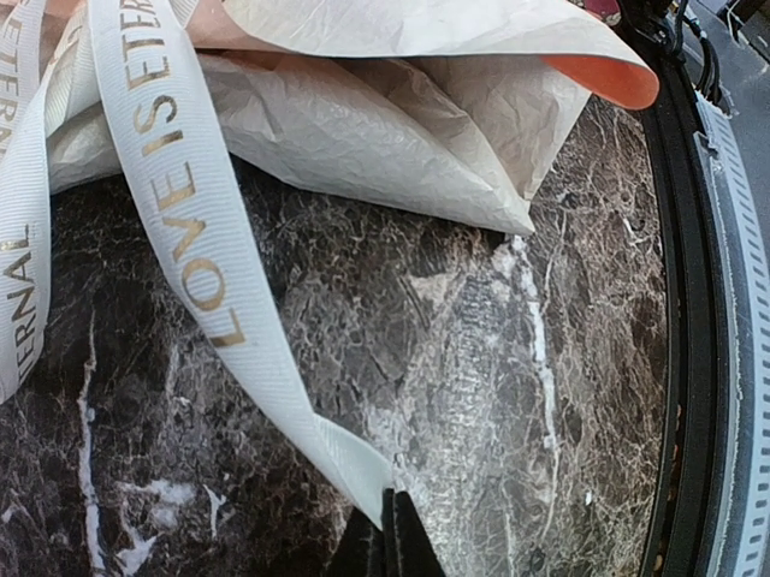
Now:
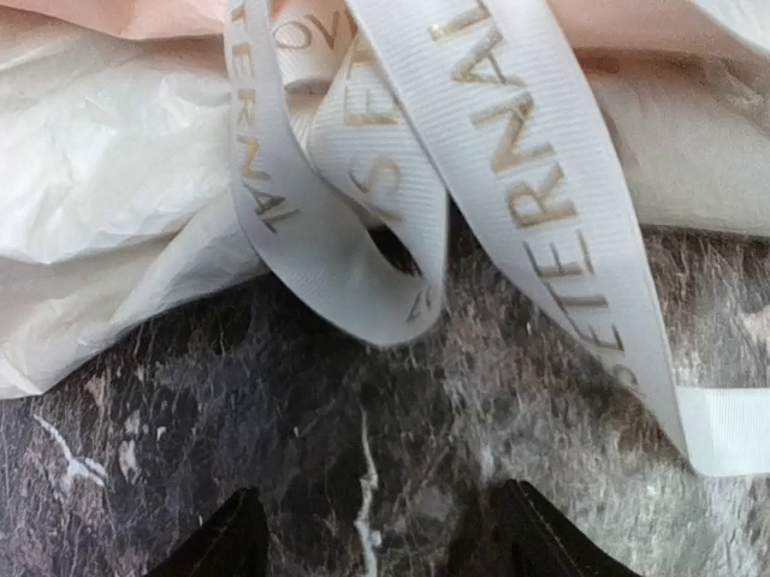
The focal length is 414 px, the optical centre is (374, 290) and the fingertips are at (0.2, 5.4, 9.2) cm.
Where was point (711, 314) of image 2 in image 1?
[379, 271]
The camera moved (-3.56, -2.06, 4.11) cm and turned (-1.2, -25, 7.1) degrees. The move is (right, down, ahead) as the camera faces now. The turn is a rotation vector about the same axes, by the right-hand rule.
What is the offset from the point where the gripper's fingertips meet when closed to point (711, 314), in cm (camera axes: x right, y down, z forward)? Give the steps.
Match in image 1: (379, 271)
Lens distortion: too large to triangulate
Estimated depth ≈ 9.2 cm
Right of the camera ≈ 9.7 cm
Down from the camera ≈ 0.7 cm
From the fingertips = (right, down, depth) − fingertips = (9.7, 0.7, 9.2) − (0.2, 5.4, 9.2) = (9.5, -4.7, 0.0) cm
Between the fingers? no
